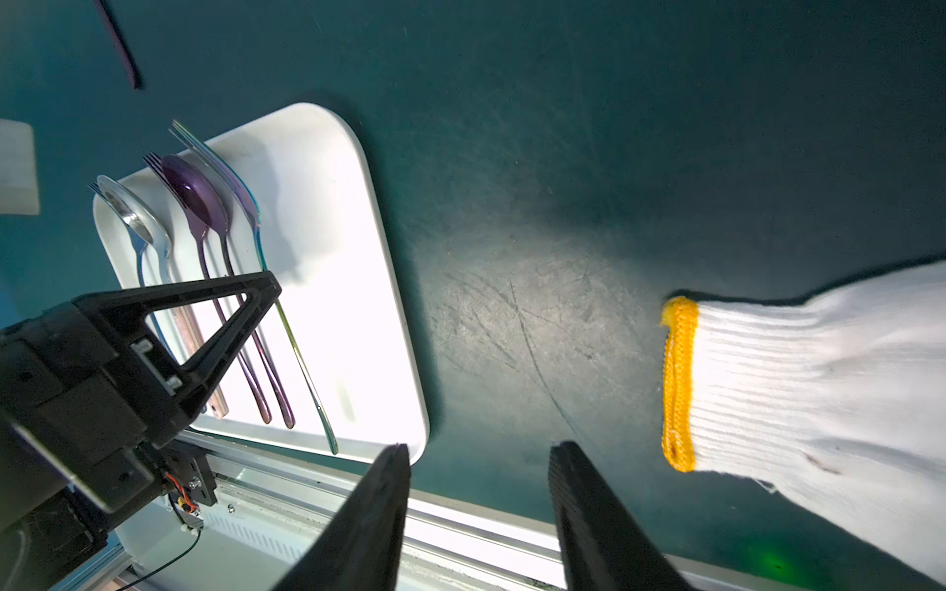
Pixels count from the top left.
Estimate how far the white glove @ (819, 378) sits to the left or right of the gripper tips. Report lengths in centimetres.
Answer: 13.2 cm right
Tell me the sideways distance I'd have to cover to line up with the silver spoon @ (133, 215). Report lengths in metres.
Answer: 0.278 m left
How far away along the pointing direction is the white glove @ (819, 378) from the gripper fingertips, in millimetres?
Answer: 41 mm
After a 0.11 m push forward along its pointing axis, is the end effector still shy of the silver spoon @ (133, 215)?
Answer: Yes
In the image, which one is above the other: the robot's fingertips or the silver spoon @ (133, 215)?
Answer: The silver spoon @ (133, 215)
